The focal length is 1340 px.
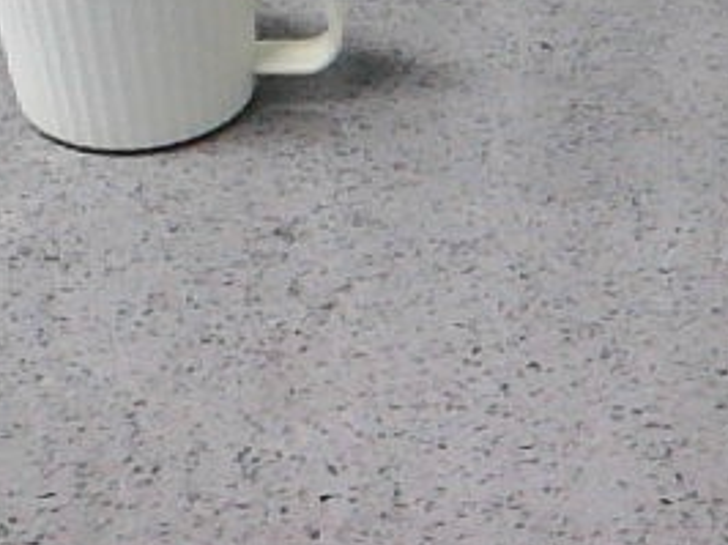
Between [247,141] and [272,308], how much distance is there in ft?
0.266

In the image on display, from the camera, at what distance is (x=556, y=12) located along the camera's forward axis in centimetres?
46.2

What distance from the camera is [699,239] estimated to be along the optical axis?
0.355 metres

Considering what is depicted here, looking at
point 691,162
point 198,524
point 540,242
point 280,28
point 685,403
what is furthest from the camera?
point 280,28

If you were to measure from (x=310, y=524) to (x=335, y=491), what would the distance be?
1.1cm

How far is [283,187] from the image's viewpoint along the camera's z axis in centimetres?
38.3

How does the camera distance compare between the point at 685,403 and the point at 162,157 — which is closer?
the point at 685,403

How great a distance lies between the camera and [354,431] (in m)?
0.302

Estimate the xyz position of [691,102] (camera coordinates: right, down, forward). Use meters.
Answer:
(0.099, -0.051, 0.411)

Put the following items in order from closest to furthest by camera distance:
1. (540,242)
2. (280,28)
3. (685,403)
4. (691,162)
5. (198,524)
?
1. (198,524)
2. (685,403)
3. (540,242)
4. (691,162)
5. (280,28)

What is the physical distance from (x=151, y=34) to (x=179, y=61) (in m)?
0.012

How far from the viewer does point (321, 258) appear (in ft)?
1.165

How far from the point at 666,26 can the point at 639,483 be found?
210 millimetres

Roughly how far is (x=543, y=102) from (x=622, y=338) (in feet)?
0.370

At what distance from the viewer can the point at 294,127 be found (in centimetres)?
40.9

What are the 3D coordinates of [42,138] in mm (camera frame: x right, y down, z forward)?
(-97, -40, 409)

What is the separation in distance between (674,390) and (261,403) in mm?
96

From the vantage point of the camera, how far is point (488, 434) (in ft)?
0.984

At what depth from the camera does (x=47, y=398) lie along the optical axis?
1.034ft

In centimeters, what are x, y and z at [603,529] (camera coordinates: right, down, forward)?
(5.0, 5.4, 27.6)

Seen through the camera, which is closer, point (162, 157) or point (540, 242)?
point (540, 242)

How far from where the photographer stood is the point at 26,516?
0.284 meters

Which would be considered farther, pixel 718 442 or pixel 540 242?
pixel 540 242
